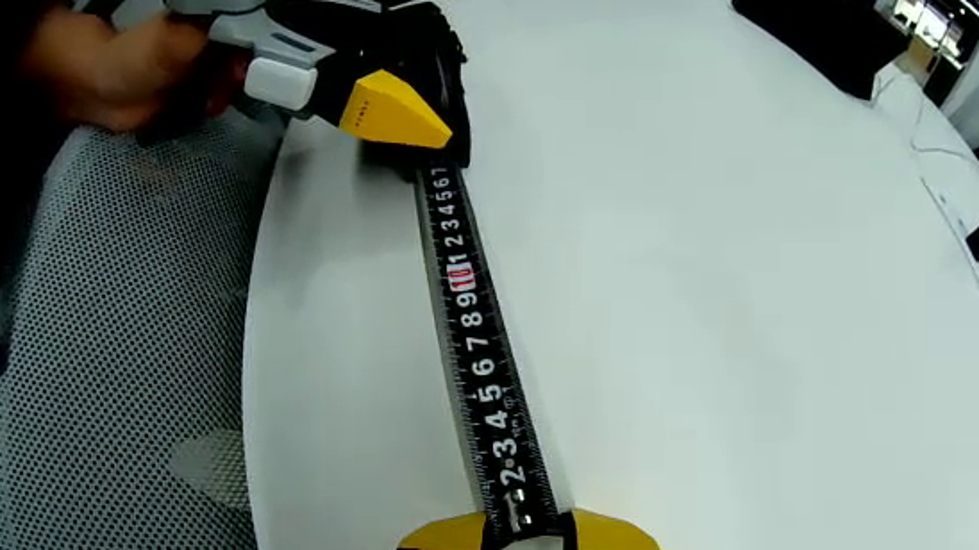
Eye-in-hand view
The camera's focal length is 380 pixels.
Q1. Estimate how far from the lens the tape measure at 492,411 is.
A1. 5 in

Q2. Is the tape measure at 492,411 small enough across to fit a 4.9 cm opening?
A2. yes

